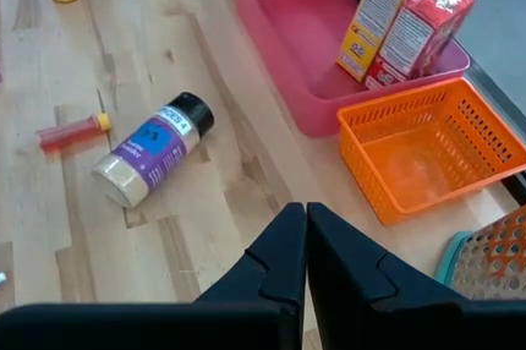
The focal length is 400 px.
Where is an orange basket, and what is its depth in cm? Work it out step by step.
Location: (428, 145)
Edge pixels: (351, 172), (496, 115)
Apparent span = sqrt((496 - 351)**2 + (172 - 115)**2) = 156 px
Physical span ~ 15.2 cm
Depth = focal length * physical span / apparent span = 400 * 15.2 / 156 = 39.0 cm
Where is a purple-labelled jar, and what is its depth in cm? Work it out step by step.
Location: (143, 159)
Edge pixels: (106, 194), (205, 104)
Apparent span = sqrt((205 - 106)**2 + (194 - 104)**2) = 134 px
Physical span ~ 11.6 cm
Depth = focal length * physical span / apparent span = 400 * 11.6 / 134 = 34.6 cm
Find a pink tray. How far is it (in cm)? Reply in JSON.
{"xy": [297, 5], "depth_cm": 53.7}
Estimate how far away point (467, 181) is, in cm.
39.7
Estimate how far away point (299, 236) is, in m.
0.082
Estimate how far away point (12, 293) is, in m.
0.298
